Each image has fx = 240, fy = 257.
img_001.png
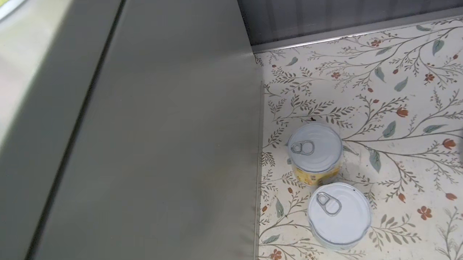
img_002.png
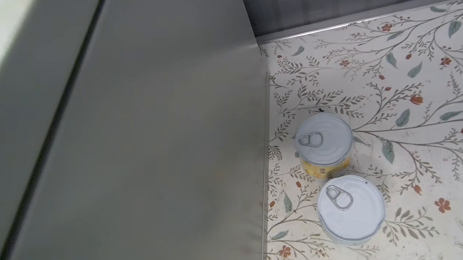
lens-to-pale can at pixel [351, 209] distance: 29.1 cm
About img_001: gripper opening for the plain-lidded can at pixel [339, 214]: 7.7 cm
